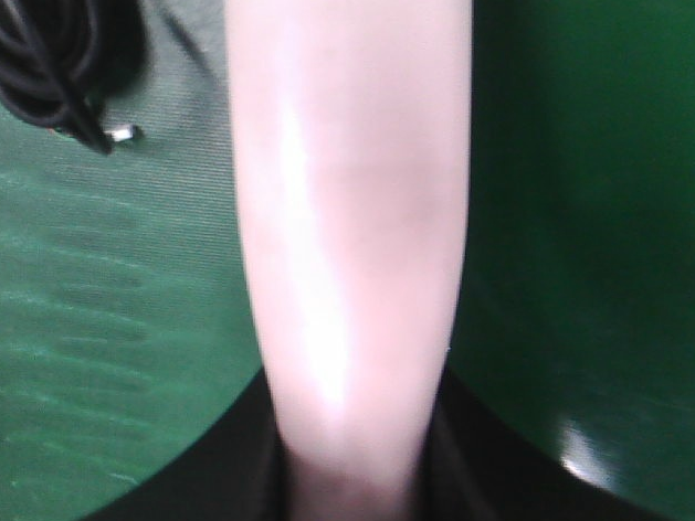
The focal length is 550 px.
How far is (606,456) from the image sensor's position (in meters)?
0.190

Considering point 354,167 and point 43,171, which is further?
point 43,171

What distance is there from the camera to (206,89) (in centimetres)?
16.2

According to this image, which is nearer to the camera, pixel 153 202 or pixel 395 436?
pixel 395 436

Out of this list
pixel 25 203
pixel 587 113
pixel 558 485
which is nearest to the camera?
pixel 558 485

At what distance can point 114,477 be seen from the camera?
20.8cm

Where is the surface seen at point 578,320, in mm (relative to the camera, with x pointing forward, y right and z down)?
(175, 73, 19)

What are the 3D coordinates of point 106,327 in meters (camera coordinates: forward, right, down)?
(0.190, -0.083, 0.023)

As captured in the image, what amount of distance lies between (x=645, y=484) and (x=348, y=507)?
0.506ft

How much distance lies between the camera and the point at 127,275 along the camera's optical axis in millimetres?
183

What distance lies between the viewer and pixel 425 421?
8.6cm

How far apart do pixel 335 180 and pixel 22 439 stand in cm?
19.2

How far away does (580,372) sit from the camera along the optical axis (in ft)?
0.593

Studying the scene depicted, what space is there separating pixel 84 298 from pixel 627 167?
6.97 inches

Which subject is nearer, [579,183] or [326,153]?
[326,153]

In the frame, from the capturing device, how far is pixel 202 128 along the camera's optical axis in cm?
16.6

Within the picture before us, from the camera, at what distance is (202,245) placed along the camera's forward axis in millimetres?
177

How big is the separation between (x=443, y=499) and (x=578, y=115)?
5.00 inches

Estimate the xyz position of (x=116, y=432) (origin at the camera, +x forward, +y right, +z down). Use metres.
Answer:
(0.203, -0.084, 0.063)

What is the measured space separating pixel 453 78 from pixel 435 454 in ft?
0.182

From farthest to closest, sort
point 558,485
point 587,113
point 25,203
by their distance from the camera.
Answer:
point 25,203
point 587,113
point 558,485

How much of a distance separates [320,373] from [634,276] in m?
0.124

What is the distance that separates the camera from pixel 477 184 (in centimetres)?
16.2
